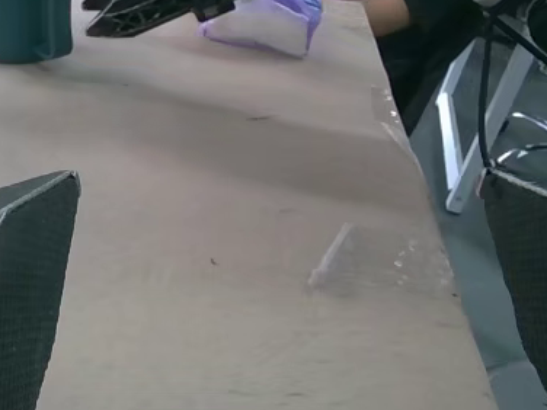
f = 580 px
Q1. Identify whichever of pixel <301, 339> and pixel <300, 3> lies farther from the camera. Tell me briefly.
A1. Between pixel <301, 339> and pixel <300, 3>, the object deeper in the scene is pixel <300, 3>.

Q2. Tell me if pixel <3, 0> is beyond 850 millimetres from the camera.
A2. nope

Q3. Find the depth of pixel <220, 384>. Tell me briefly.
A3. The camera sees pixel <220, 384> at a depth of 233 millimetres.

